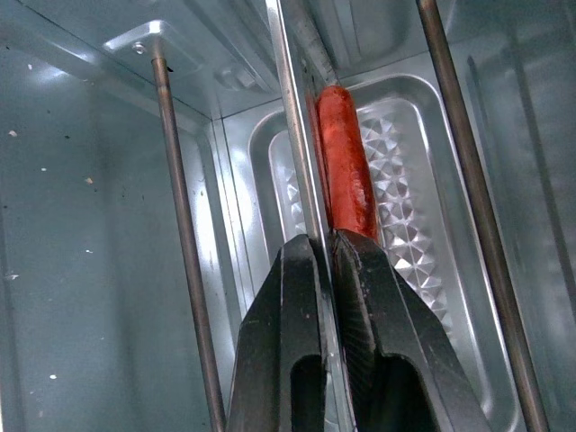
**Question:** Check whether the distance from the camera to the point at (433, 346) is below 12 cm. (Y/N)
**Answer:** Y

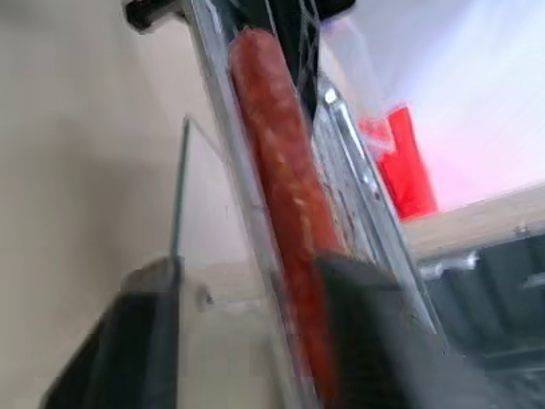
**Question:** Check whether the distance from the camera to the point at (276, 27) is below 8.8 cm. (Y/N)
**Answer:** N

